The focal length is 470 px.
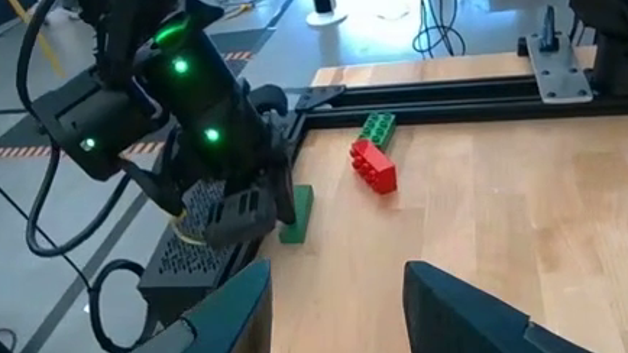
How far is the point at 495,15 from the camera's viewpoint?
2.879m

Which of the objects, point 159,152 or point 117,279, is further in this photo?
point 117,279

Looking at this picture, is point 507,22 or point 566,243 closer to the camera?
point 566,243

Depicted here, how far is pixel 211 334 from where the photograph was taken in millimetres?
69

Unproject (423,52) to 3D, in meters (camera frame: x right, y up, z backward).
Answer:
(0.603, 0.683, -2.674)

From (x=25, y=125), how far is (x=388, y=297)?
3250mm

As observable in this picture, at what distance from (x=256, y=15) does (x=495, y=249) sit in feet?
12.014

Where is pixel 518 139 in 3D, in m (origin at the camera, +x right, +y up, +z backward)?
(0.224, 0.040, -0.526)

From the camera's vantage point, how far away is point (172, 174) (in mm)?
384

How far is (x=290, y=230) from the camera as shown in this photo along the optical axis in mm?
459

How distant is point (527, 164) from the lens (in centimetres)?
49.0

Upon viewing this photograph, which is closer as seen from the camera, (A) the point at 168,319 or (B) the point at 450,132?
(B) the point at 450,132

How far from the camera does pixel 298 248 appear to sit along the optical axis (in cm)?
45.4

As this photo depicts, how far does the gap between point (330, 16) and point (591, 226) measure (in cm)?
316.0

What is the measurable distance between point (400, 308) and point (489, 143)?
24.3 cm

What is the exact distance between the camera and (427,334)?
9.0 centimetres

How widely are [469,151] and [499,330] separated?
48.1cm

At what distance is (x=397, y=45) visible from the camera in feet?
9.196

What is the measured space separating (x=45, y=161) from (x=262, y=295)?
9.341 feet

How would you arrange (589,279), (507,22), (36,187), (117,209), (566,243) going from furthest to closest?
(507,22) → (36,187) → (117,209) → (566,243) → (589,279)

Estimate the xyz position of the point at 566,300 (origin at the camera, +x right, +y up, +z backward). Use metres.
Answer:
(0.192, -0.095, -0.357)

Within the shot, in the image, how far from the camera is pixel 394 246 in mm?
433

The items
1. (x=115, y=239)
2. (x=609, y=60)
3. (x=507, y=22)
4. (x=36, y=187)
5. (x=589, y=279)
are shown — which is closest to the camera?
(x=589, y=279)
